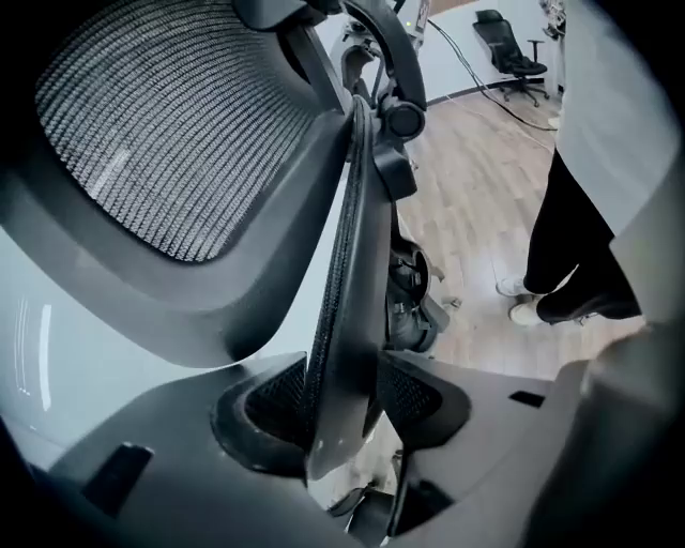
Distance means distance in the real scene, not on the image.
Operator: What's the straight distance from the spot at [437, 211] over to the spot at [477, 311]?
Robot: 72.9 centimetres
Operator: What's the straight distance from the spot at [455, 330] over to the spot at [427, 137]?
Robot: 183.7 centimetres
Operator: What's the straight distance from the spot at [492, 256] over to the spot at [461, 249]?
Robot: 18.8 centimetres
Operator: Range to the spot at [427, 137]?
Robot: 127.6 centimetres
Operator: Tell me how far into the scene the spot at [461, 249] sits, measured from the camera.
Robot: 85.4 centimetres
